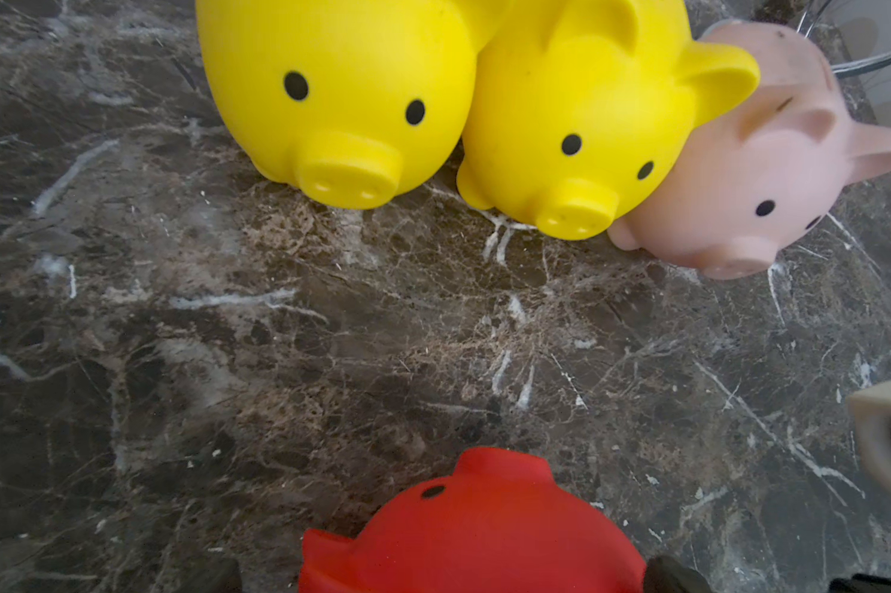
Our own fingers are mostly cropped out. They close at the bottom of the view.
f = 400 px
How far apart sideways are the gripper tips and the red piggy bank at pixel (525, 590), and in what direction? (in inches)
Right 0.7in.
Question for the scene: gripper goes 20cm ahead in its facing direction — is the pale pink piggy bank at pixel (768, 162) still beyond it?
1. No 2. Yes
1
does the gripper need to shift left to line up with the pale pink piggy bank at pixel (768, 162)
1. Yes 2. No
2
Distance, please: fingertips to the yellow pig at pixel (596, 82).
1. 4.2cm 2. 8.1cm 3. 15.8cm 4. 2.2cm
3
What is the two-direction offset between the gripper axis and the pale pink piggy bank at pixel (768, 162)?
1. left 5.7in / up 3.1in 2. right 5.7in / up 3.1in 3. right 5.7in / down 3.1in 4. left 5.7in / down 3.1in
2
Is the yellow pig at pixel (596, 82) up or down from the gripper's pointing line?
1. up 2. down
1
